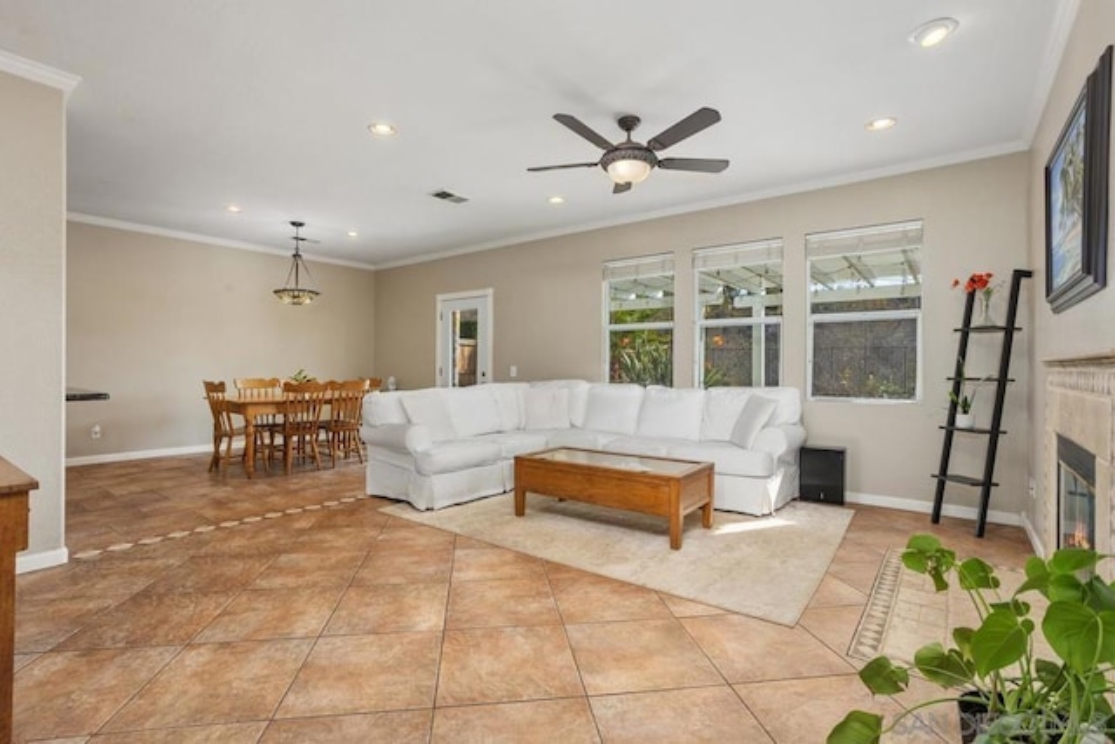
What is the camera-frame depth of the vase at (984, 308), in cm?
399.0
